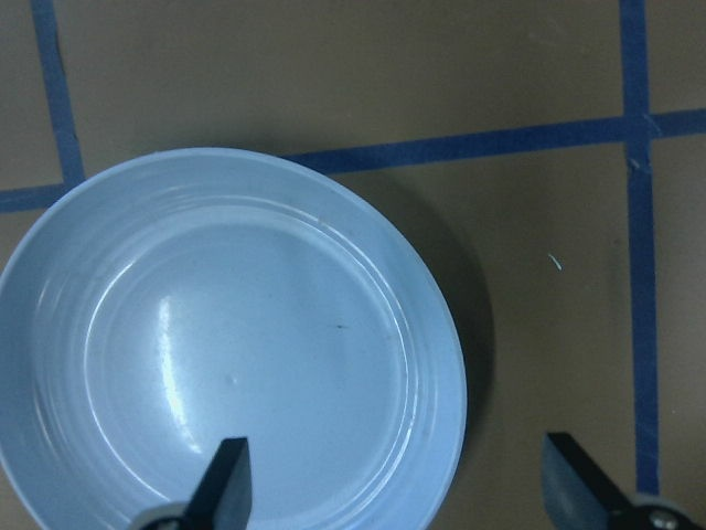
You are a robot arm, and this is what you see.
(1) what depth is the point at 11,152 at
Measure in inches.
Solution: approximately 8.8 inches
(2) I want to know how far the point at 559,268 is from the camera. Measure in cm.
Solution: approximately 21.3 centimetres
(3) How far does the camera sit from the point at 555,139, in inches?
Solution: approximately 8.1 inches
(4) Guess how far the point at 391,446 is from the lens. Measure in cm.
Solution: approximately 22.3 centimetres
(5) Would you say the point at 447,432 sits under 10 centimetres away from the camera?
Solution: no
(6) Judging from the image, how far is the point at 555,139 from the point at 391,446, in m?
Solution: approximately 0.146 metres
